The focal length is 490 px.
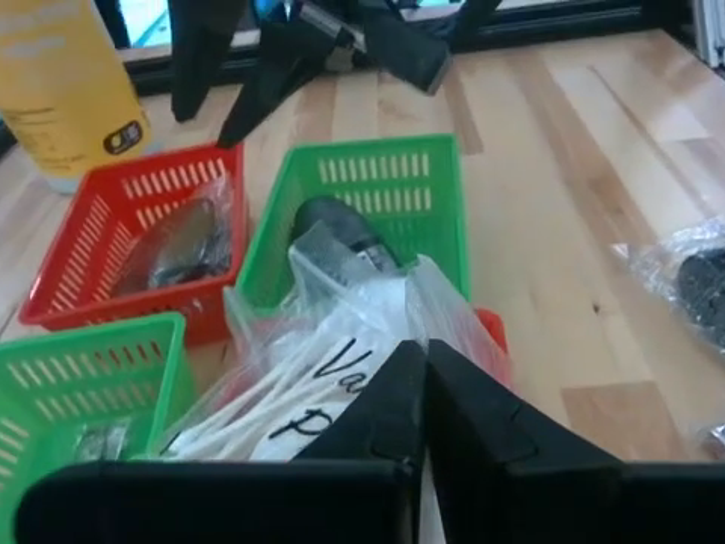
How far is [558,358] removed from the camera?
252mm

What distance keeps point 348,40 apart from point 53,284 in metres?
0.208

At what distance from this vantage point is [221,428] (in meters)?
0.169

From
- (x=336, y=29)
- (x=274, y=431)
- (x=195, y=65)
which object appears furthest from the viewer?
(x=195, y=65)

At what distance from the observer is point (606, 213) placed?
0.326 m

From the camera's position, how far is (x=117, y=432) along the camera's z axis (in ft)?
0.827

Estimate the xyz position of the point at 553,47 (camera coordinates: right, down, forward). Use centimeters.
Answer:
(21.3, -24.9, 53.4)

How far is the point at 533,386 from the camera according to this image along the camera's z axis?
0.795 ft

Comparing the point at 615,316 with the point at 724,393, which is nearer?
the point at 724,393

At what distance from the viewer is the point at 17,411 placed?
0.831 ft

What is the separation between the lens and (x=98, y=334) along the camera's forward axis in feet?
0.773

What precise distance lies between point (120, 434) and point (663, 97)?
19.28 inches

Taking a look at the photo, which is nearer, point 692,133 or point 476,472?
point 476,472

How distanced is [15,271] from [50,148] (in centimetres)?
10.8

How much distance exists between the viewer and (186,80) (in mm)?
242

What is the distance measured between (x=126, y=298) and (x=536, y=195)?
0.902 feet

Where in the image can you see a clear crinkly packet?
[305, 396]

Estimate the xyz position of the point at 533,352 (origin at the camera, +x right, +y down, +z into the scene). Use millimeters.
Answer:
(92, 43, 256)
